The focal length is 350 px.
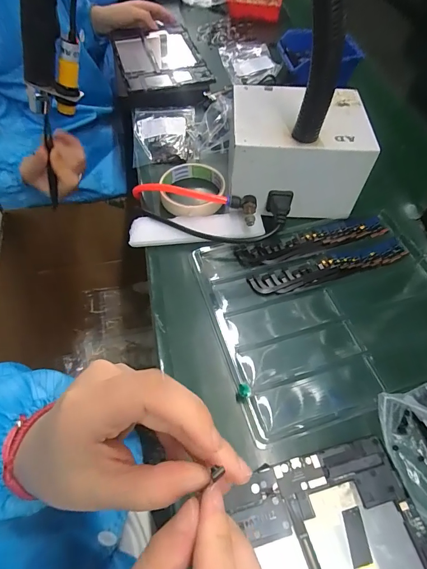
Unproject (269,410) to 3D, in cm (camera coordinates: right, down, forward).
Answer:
(5.1, 11.4, 31.3)

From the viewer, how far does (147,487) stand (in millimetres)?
145

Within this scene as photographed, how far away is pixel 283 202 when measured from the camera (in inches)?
15.99

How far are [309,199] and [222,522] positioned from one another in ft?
1.20

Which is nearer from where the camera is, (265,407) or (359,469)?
(359,469)

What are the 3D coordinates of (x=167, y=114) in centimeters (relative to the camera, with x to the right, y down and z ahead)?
(-7.7, -28.5, 58.0)

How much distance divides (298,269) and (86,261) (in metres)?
0.62

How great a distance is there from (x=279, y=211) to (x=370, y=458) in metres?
0.26

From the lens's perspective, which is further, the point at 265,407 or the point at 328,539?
the point at 265,407

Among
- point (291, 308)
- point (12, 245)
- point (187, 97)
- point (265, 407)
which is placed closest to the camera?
point (265, 407)

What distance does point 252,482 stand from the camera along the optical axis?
260mm

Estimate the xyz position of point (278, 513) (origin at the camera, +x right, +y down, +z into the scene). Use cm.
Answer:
(4.7, 16.6, 25.0)

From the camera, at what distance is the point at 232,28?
0.78 metres

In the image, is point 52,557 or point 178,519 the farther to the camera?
point 52,557

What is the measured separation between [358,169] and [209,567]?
385 millimetres

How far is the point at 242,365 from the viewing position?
33.5cm

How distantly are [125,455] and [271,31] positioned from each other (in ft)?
2.91

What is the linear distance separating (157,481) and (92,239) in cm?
74.2

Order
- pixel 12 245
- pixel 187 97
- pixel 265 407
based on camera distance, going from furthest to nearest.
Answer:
pixel 12 245 → pixel 187 97 → pixel 265 407

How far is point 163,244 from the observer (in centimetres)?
41.4

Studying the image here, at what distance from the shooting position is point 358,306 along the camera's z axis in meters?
0.38

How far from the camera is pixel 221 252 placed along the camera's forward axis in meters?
0.41

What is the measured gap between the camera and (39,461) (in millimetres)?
165
